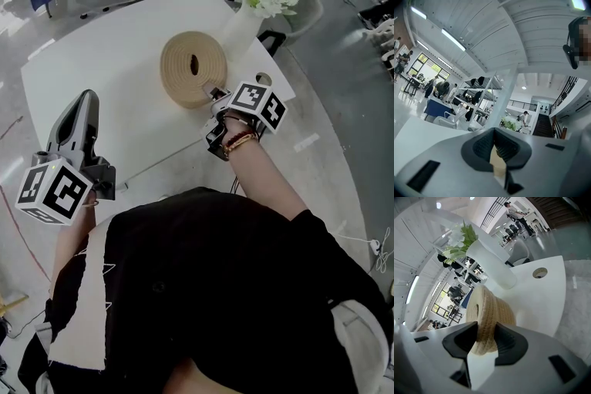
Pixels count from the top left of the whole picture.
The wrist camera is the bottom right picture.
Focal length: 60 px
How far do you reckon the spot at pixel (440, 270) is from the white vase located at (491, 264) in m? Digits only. 4.44
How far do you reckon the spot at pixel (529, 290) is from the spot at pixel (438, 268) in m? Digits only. 4.31
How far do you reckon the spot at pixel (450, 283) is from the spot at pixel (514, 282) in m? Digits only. 4.71
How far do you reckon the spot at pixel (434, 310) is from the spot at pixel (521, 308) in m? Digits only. 5.63
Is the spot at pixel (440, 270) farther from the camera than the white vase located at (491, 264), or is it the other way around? spot at pixel (440, 270)
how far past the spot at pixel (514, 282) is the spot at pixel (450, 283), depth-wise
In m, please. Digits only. 3.34
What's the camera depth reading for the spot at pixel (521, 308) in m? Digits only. 0.17
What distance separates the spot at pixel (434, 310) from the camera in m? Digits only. 3.23
